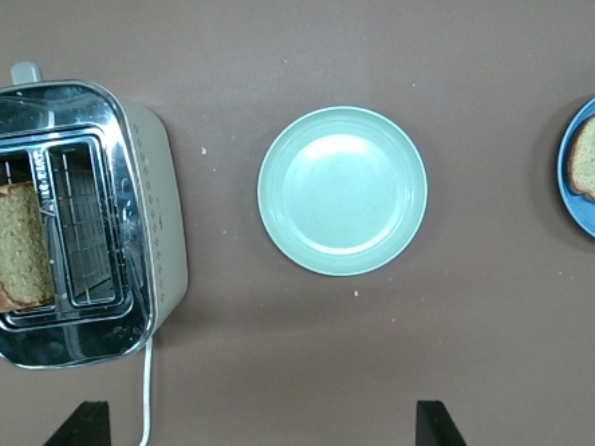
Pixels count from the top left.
Which way is the slice located at <6, 243> from the fingertips, left or right, and how far?
A) left by 22.6 centimeters B) right by 22.6 centimeters
=> A
The toaster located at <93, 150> sideways from the fingers: how far?
A) left by 16.3 centimeters B) right by 16.3 centimeters
=> A
How much does the wrist need to advance for the fingertips to be even with the slice located at <6, 243>?
A) 25.5 centimeters B) 8.9 centimeters C) 15.1 centimeters
=> A
what's the forward distance to the toaster from the fingertips along the approach axis
A) 51.5 centimeters B) 28.0 centimeters
=> B
Up or down from the gripper's aim in the wrist cam: how far to the toaster?
A) up by 9.3 centimeters B) down by 9.3 centimeters
=> A
